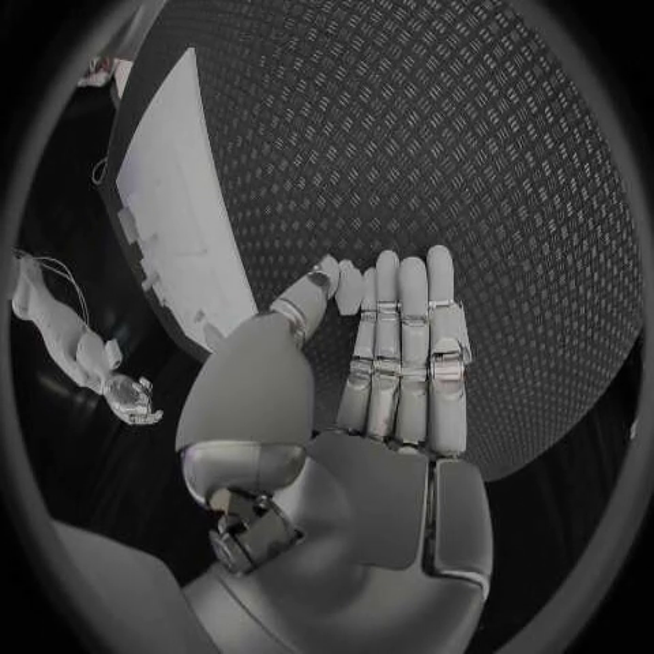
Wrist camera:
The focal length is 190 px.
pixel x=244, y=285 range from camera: 19.1 cm
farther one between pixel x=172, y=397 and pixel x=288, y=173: Pixel x=172, y=397
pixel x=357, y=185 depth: 9.7 cm
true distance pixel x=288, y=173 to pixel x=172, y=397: 148.6 cm
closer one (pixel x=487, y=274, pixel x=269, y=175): Pixel x=487, y=274
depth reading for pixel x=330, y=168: 9.6 cm
